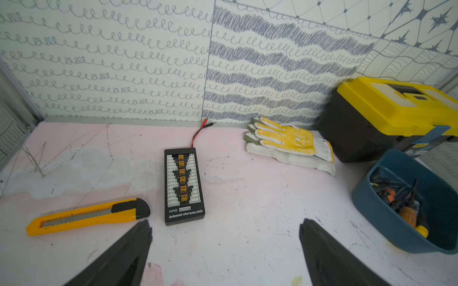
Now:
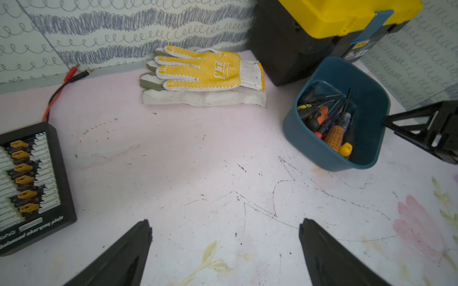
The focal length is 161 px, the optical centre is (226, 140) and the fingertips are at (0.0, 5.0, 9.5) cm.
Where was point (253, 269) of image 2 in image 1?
out of view
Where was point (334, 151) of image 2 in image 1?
[412, 228]
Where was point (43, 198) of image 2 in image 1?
[191, 194]
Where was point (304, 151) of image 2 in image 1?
[375, 223]
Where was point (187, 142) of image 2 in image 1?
[275, 186]
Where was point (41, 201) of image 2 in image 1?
[190, 196]
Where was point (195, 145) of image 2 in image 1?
[280, 190]
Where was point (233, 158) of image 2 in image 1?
[311, 210]
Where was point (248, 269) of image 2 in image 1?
out of view
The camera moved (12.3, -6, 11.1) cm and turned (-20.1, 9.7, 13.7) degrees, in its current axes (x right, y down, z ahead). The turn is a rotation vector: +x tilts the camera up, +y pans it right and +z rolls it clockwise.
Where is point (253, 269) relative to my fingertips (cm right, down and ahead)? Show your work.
In image 1: out of view, so can't triangulate
Estimated depth ≈ 22.3 cm
Right of the camera ≈ 3.8 cm
Down from the camera ≈ 16.9 cm
Offset = (right, down, depth) − fingertips = (3.8, 16.9, 22.3) − (0.0, 5.0, 9.5) = (3.8, 11.9, 12.8) cm
If I closed now, would that point be between the fingertips? no
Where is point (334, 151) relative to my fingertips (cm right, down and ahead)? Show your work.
In image 1: (412, 228)
Lens distortion: small, but non-square pixels can throw off triangulation
Estimated depth ≈ 27.4 cm
Right of the camera = (x − centre x) × depth / focal length = (334 − 226) × 27.4 / 161 = 18.4 cm
Down from the camera = (y − centre y) × depth / focal length = (151 − 140) × 27.4 / 161 = 1.9 cm
Offset = (right, down, depth) − fingertips = (18.4, 1.9, 27.4) − (0.0, 5.0, 9.5) = (18.4, -3.1, 17.9) cm
If I closed now, would that point be between the fingertips? no
